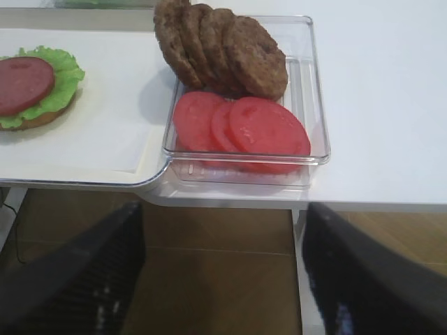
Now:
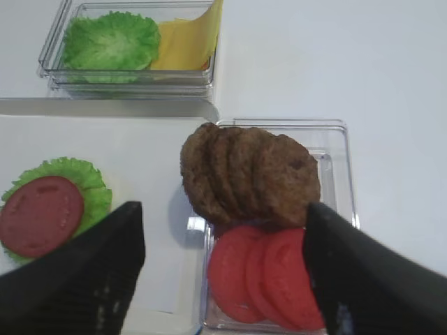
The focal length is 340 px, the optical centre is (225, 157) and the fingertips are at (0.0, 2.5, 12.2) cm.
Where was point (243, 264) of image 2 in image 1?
[209, 114]
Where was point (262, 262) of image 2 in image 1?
[228, 114]
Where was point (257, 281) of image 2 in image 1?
[222, 129]
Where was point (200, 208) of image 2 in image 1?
[171, 53]
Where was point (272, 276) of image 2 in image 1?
[237, 126]
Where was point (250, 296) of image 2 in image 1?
[215, 138]
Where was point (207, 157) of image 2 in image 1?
[180, 15]
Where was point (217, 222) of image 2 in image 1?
[185, 79]
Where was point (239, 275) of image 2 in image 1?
[205, 123]
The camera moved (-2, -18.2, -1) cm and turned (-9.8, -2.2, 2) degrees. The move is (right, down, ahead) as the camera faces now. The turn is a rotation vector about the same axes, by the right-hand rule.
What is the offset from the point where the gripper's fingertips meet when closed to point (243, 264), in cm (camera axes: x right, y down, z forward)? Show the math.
Same point in image 1: (209, 114)
Lens distortion: small
With the camera's turn undone = (209, 114) rotated by (9.8, 2.2, -2) degrees = (219, 53)
Disparity in y = 53 - 264 = -211 px
Pixels from centre = 53 - 157 = -104 px
Depth = (focal length × move down - pixels from centre × move ahead) / disparity = (340 × (-18.2) - (-104) × (-1)) / (-211) = (-6188 - 104) / (-211) = -6292 / (-211) = 29.8 cm
Right of the camera = (x - centre x) × depth / focal length = (243 - 225) × 29.8 / 340 = 1.6 cm
Down from the camera = (y - centre y) × depth / focal length = (264 - 157) × 29.8 / 340 = 9.4 cm
From the fingertips = (right, down, depth) - fingertips = (1.6, 9.4, 29.8) - (0.0, 2.5, 12.2) = (1.6, 6.9, 17.6) cm
Between the fingers? no
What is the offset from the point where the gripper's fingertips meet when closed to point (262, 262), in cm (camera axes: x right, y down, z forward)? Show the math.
Same point in image 1: (228, 114)
Lens distortion: small
With the camera's turn undone = (228, 114) rotated by (9.8, 2.2, -2) degrees = (239, 53)
Disparity in y = 53 - 262 = -209 px
Pixels from centre = 53 - 157 = -104 px
Depth = (focal length × move down - pixels from centre × move ahead) / disparity = (340 × (-18.2) - (-104) × (-1)) / (-209) = (-6188 - 104) / (-209) = -6292 / (-209) = 30.1 cm
Right of the camera = (x - centre x) × depth / focal length = (262 - 225) × 30.1 / 340 = 3.3 cm
Down from the camera = (y - centre y) × depth / focal length = (262 - 157) × 30.1 / 340 = 9.3 cm
From the fingertips = (right, down, depth) - fingertips = (3.3, 9.3, 30.1) - (0.0, 2.5, 12.2) = (3.3, 6.8, 17.9) cm
Between the fingers? no
